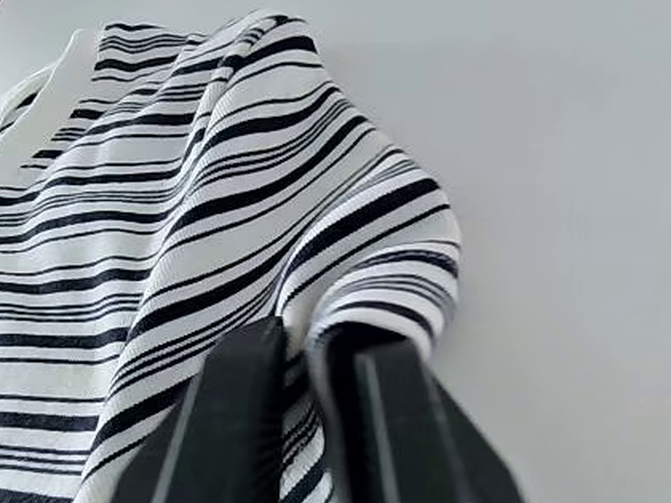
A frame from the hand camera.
**Question:** checking depth order, the surface at column 240, row 348 or the surface at column 234, row 264 nearer the camera?
**Answer:** surface at column 240, row 348

**Question:** Let me know the depth of the surface at column 273, row 364. Give it in meters. Leave out the unit.
**Answer:** 0.077

**Question:** The surface at column 320, row 412 and the surface at column 43, row 361: which of them is farther from the lens?
**Answer:** surface at column 43, row 361

**Question:** Which has the lower depth value, the surface at column 438, row 417 or the surface at column 15, row 411?
**Answer:** surface at column 438, row 417

